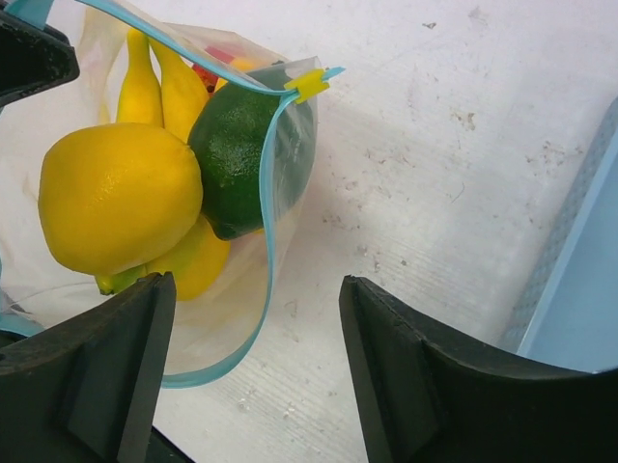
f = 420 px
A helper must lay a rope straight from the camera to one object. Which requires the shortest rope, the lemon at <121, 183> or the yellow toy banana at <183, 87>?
The lemon

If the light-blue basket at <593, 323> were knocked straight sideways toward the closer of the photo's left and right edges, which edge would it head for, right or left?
Right

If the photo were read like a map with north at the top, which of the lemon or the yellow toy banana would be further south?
The lemon

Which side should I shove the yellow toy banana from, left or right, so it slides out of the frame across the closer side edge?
Right

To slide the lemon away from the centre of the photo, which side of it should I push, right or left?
Right

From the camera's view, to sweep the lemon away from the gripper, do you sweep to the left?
Yes

